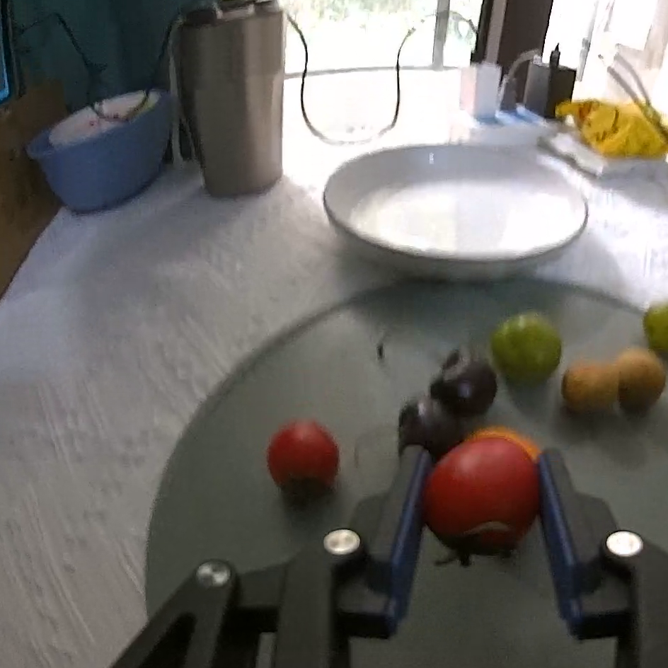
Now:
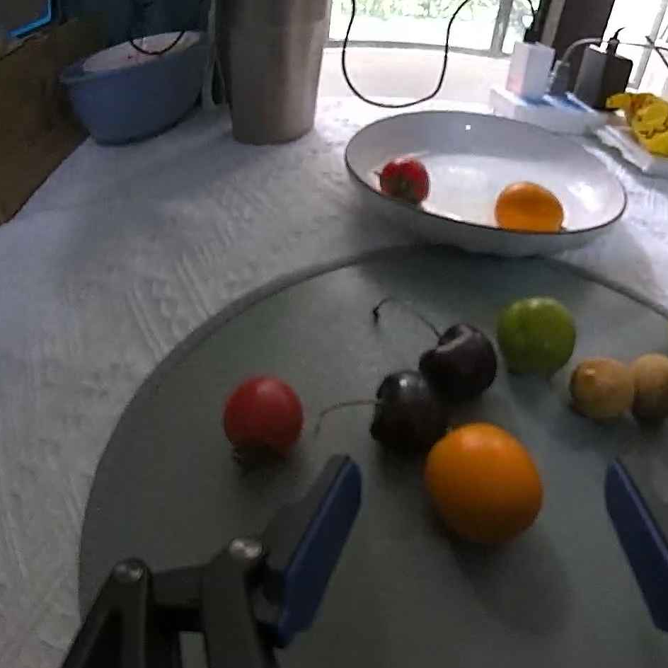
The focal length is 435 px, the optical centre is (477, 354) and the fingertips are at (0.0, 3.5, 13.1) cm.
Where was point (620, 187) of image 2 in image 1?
[580, 196]
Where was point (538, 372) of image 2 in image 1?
[533, 381]
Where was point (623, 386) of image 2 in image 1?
[608, 382]
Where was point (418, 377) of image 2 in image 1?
[431, 402]
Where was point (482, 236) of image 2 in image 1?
[463, 264]
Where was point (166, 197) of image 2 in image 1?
[156, 261]
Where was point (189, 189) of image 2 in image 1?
[177, 251]
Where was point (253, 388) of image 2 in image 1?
[290, 430]
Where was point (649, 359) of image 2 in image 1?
[628, 354]
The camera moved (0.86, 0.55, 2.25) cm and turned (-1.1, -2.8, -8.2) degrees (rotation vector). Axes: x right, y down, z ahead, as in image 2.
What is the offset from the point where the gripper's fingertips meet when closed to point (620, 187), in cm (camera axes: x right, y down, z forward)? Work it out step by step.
In image 1: (580, 196)
Lens distortion: too large to triangulate
Estimated depth ≈ 25.8 cm
Right of the camera ≈ 9.4 cm
Down from the camera ≈ -10.9 cm
From the fingertips = (right, down, depth) - fingertips = (9.4, -10.9, 25.8) - (0.0, 3.5, 13.1) = (9.4, -14.4, 12.7) cm
Between the fingers? no
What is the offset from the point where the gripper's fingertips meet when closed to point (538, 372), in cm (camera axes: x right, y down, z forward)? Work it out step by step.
In image 1: (533, 381)
Lens distortion: small
Without the rotation = (533, 381) rotated by (1.1, 2.8, 8.2) degrees = (551, 382)
Shift in x = 551 - 538 = 13 px
Pixels from centre = 551 - 477 = 74 px
Depth = (focal length * move right - pixels from centre * move ahead) / shift = (435 * 0.86 - 74 * 2.25) / 13 = (374.1 - 166.5) / 13 = 207.6 / 13 = 16.0 cm
Right of the camera = (x - centre x) * depth / focal length = (538 - 477) * 16.0 / 435 = 2.2 cm
Down from the camera = (y - centre y) * depth / focal length = (372 - 354) * 16.0 / 435 = 0.7 cm
From the fingertips = (right, down, depth) - fingertips = (2.2, 0.7, 16.0) - (0.0, 3.5, 13.1) = (2.2, -2.8, 2.9) cm
Between the fingers? no
